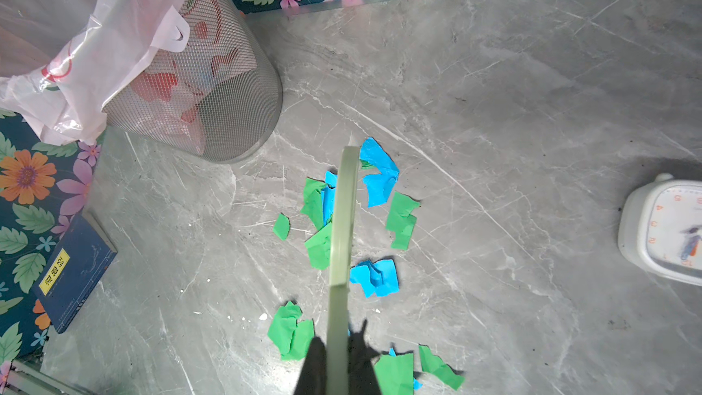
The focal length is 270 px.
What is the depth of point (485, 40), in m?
0.405
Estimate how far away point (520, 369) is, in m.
0.314
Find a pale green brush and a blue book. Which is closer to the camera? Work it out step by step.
Pale green brush: at (341, 219), depth: about 11.2 cm
Blue book: at (75, 270), depth: about 55.2 cm
Compare the depths: 11.2 < 55.2
Answer: pale green brush
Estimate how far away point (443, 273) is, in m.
0.359
